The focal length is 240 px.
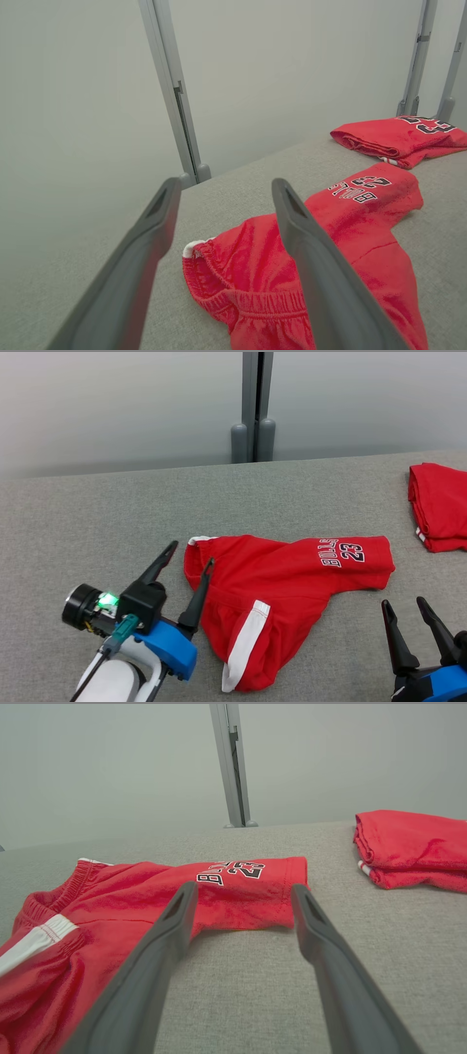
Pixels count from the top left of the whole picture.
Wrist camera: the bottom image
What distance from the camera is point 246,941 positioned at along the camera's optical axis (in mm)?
214

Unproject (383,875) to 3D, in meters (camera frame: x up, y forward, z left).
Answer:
(0.004, 0.238, -0.157)

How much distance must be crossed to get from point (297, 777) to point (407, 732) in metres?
0.27

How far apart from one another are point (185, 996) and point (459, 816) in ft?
2.66

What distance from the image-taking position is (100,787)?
708 millimetres

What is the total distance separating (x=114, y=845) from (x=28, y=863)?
0.530 ft

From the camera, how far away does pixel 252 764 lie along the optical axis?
614 millimetres

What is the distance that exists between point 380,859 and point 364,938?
0.09 meters

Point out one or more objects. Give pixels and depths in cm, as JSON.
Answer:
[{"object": "printed leg", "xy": [238, 889], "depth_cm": 21.0}]

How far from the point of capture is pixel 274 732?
0.56 m

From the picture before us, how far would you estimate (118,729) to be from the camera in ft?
1.98

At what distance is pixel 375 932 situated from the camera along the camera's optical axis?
0.658 feet

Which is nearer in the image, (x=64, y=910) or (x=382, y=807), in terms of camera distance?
(x=64, y=910)

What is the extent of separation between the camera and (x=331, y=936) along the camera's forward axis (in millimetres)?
77

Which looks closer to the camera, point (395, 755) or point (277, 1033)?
point (277, 1033)

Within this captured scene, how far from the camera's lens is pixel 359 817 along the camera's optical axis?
33.9cm

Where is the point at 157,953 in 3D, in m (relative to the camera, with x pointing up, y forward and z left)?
(-0.022, 0.072, 0.023)

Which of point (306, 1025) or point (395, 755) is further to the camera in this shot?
point (395, 755)
